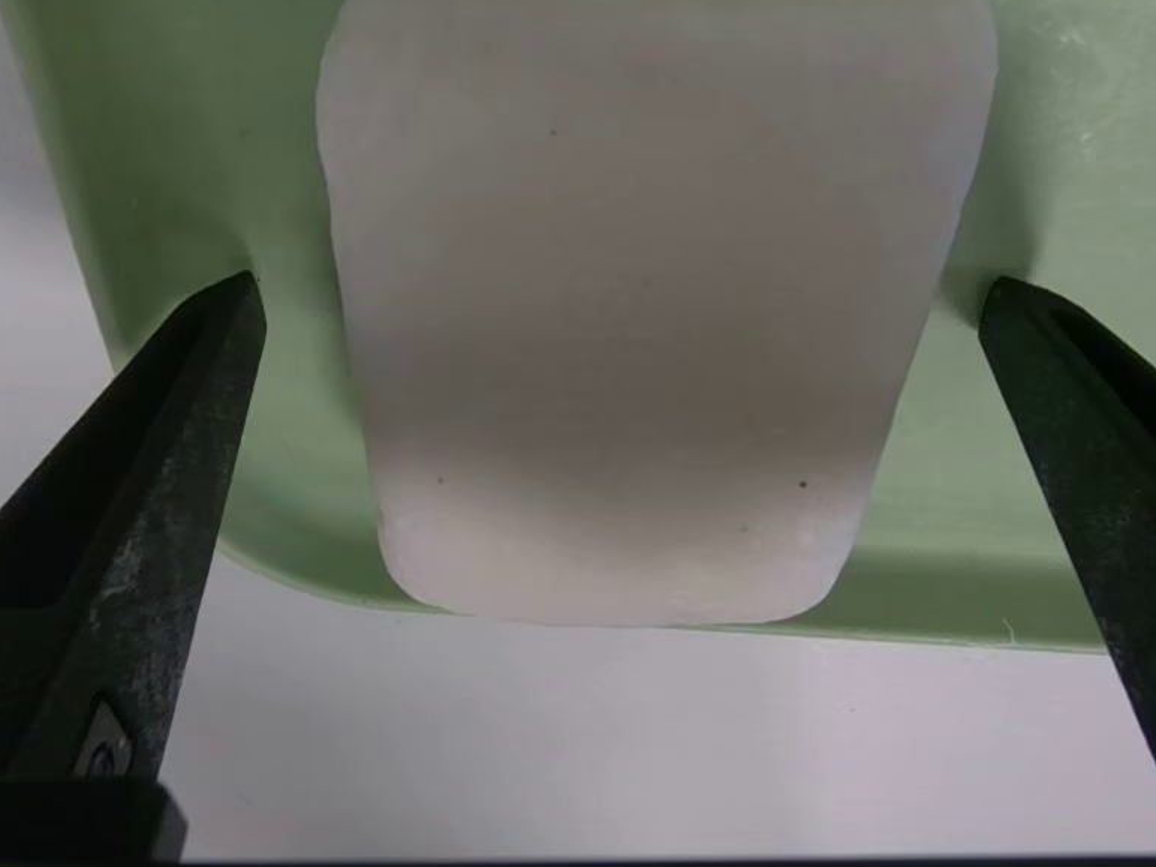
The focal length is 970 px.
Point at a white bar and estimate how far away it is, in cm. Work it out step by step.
Location: (637, 265)
Opposite edges: (337, 272), (941, 272)
Size in pixels = 941 - 337 = 604 px
True size: about 5.8 cm
Depth = focal length * true size / size in pixels = 970 * 5.8 / 604 = 9.3 cm
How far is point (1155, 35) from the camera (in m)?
0.104
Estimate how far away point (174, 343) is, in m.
0.103
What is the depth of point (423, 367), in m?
0.101
